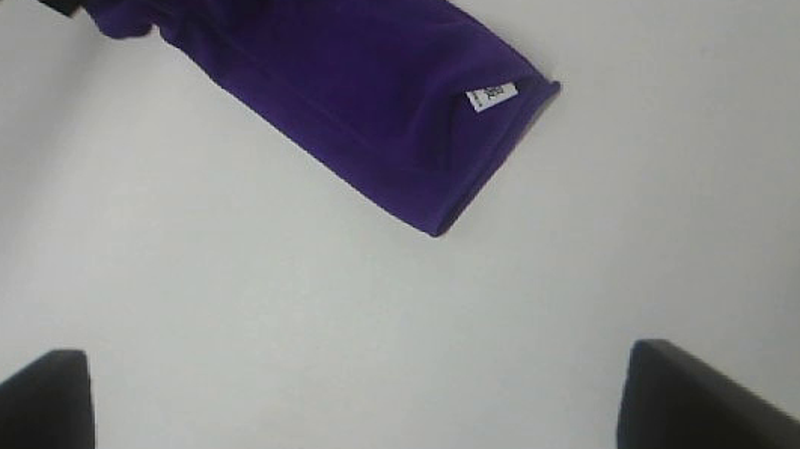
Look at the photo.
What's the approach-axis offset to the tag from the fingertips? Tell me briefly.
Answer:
28.9 centimetres in the pointing direction.
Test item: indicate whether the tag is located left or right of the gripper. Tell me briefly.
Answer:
I'm going with right.
